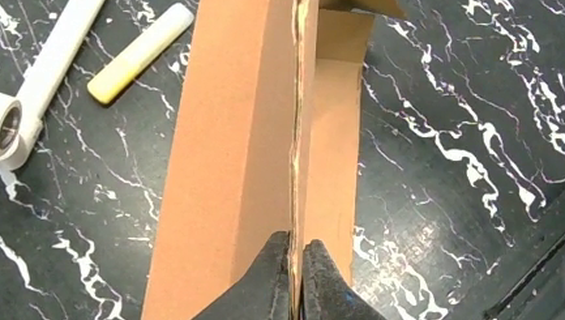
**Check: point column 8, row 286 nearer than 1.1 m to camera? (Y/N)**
Y.

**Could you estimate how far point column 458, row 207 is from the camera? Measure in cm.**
Roughly 55.2 cm.

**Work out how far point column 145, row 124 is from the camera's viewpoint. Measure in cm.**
Roughly 51.7 cm.

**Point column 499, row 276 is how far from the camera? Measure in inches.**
Roughly 21.5 in.

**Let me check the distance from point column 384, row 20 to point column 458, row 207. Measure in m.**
Roughly 0.204 m.

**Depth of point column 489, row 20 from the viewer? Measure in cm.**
Roughly 60.2 cm.

